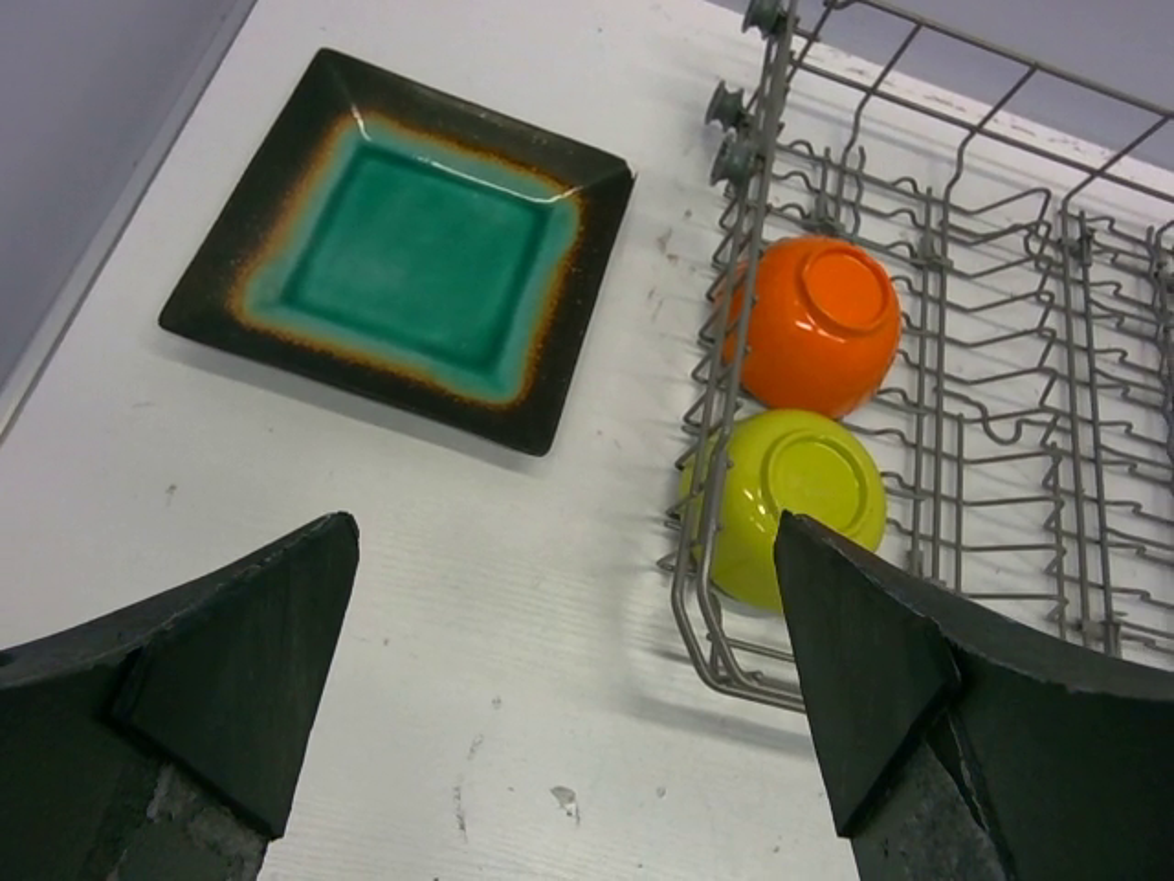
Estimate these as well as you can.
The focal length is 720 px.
Query: If arms enter from the left and right edges of the photo and the nearer arm always does the grasp, should the right arm take the dish rack at (1017, 426)?
1: yes
2: no
Result: 1
Query: A vertical line starts at the photo's centre and slides sideways. To reach a side edge without ever crossing the dish rack at (1017, 426), which way should it slide, left or right?
1: left
2: right
Result: 1
